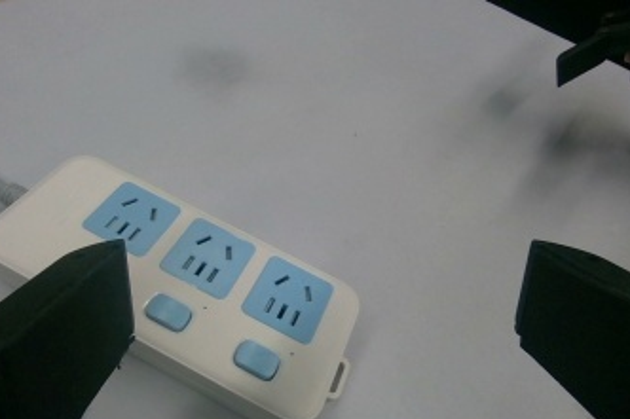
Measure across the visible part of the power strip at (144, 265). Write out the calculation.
Real size ≈ 17.6 cm
Opposite edges: (22, 197), (345, 378)
Size in pixels = √((345 − 22)² + (378 − 197)²) = 370 px
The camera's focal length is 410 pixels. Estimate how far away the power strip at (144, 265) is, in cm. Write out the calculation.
Depth = focal length × real size ÷ size in pixels = 410 × 17.6 ÷ 370 = 19.5 cm
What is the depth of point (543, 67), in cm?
43.8
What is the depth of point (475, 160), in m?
0.32
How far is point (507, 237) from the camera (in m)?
0.28
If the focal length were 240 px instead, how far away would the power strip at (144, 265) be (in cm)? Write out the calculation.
Depth = focal length × real size ÷ size in pixels = 240 × 17.6 ÷ 370 = 11.4 cm
